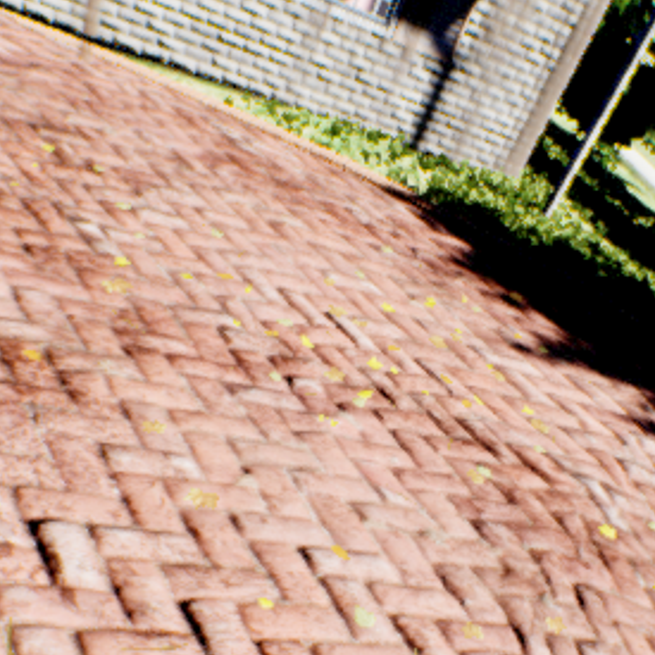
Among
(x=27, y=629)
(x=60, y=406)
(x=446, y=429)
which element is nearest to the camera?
(x=27, y=629)

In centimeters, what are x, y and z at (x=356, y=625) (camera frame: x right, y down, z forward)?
(12, 119, 290)

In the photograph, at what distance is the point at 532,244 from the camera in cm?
763

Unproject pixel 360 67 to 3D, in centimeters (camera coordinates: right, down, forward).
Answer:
(40, -261, 836)

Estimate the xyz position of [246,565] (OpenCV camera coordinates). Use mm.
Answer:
(-318, 968, 3016)

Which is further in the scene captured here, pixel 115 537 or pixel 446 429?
pixel 446 429

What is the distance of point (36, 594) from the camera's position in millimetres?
2652

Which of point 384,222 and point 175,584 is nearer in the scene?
point 175,584

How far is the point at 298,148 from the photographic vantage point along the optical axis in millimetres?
7430

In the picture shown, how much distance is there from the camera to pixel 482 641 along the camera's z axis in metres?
3.00

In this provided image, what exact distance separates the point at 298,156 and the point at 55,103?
201 centimetres

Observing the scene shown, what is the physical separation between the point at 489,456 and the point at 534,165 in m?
6.74

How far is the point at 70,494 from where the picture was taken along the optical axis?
309 centimetres

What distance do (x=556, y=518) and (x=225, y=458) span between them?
5.84ft

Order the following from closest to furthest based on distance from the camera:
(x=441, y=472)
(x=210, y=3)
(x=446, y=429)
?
1. (x=441, y=472)
2. (x=446, y=429)
3. (x=210, y=3)

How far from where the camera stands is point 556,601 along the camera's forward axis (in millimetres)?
3354

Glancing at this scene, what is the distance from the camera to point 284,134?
7.49 m

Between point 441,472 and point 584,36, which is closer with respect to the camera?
point 441,472

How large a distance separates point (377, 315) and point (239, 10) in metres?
4.14

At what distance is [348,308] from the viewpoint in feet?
16.9

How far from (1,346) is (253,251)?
79.6 inches

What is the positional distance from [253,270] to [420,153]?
4183 millimetres

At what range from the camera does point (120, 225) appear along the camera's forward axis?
512 cm
